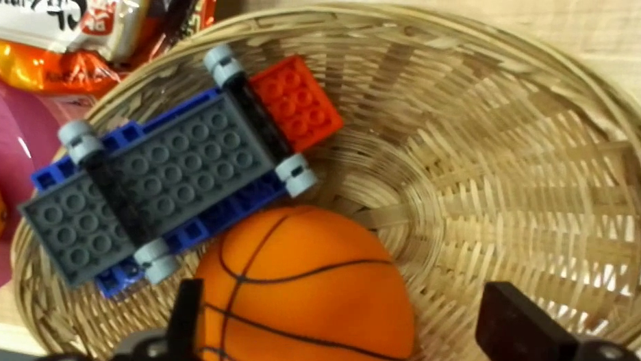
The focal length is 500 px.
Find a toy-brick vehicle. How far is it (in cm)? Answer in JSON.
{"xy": [168, 175], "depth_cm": 16.9}
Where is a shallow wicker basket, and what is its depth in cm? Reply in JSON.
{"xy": [585, 77], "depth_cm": 13.9}
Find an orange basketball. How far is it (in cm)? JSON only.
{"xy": [311, 297], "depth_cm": 16.1}
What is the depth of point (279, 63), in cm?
18.1
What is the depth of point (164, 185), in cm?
16.8
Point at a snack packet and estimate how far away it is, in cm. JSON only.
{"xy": [51, 58], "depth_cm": 21.5}
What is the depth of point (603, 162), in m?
0.149
